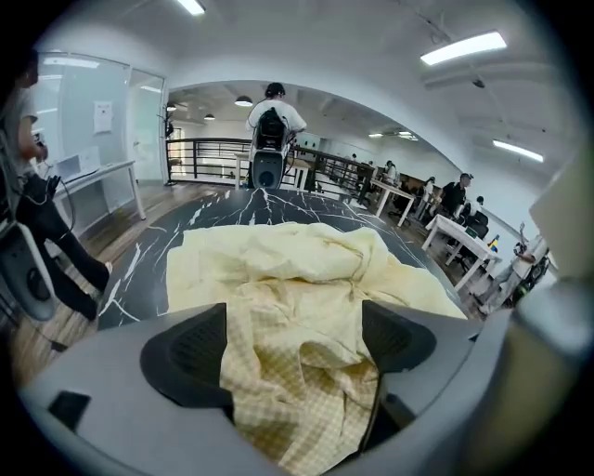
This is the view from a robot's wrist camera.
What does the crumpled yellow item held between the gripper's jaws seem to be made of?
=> It seems to be made of soft woven fabric.
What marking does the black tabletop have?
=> White marble-like veins
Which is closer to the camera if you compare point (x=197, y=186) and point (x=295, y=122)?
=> point (x=295, y=122)
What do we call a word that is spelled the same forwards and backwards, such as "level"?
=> It is called a palindrome.
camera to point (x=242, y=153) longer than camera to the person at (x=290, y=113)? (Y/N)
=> Y
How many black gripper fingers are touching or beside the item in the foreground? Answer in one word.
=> Two
